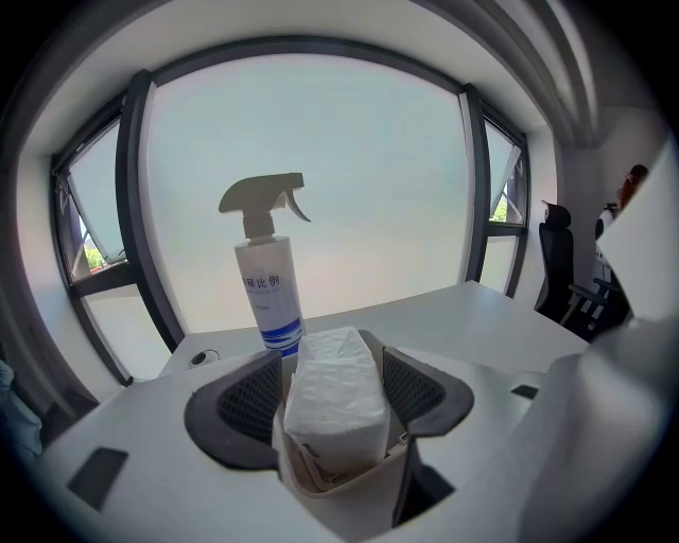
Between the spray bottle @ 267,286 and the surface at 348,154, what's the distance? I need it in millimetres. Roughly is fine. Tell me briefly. 607mm
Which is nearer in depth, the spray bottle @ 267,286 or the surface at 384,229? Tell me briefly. It looks like the spray bottle @ 267,286 is nearer.
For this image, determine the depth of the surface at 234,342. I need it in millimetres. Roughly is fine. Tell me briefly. Estimated at 257mm.
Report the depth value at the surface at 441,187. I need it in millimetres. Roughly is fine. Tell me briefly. 666mm or so.
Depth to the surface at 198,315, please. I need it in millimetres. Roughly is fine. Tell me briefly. It's about 583mm away.
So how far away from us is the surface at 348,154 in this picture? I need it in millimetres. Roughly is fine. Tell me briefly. 531mm or so.
